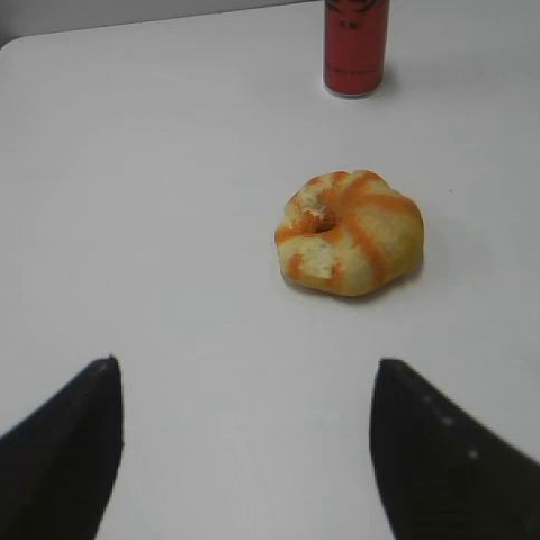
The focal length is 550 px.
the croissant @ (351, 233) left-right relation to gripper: right
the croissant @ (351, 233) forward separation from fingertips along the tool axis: 0.219 m
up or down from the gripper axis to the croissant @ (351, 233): down
